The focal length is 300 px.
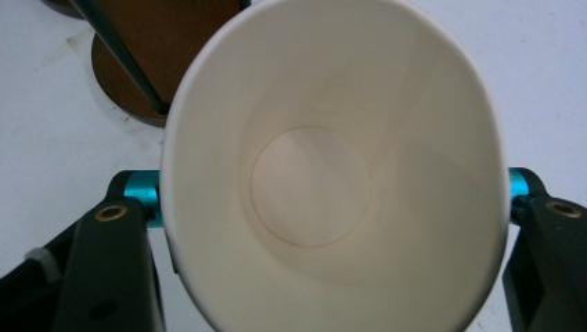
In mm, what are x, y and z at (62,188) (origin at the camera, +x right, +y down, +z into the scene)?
(-131, 13, 170)

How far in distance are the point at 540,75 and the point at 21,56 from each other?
1.153ft

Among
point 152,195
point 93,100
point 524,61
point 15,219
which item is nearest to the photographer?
point 152,195

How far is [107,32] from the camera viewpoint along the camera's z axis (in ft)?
0.38

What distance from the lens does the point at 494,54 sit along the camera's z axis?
0.709 feet

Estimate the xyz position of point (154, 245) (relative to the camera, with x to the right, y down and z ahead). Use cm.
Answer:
(-7.6, 4.4, 16.5)

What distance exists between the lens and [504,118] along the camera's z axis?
0.20 meters

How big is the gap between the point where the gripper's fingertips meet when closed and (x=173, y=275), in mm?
103

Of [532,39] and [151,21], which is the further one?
[532,39]

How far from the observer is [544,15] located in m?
0.23

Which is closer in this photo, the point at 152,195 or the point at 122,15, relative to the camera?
the point at 152,195

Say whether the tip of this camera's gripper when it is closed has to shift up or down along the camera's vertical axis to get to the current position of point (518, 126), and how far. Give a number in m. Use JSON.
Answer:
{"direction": "up", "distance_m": 0.033}

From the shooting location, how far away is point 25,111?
0.18 m

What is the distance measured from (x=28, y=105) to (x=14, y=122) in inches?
0.49

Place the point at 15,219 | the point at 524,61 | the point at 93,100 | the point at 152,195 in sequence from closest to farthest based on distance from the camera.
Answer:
the point at 152,195 < the point at 15,219 < the point at 93,100 < the point at 524,61

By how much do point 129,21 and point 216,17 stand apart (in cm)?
5.5

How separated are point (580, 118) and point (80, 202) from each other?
324 millimetres

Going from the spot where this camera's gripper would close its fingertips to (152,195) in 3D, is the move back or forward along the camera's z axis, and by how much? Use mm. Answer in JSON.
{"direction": "back", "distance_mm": 44}

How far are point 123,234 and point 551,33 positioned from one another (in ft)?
0.99

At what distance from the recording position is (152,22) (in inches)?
7.58

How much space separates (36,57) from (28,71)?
0.035ft

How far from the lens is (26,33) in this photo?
196mm

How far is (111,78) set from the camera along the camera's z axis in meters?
0.18

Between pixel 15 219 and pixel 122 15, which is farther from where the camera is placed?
pixel 122 15

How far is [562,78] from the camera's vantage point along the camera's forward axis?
0.21m

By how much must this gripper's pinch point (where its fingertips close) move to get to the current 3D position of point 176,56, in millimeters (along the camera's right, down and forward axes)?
(-81, -75, 74)

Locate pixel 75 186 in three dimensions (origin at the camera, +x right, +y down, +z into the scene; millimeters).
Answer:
(-125, 12, 171)
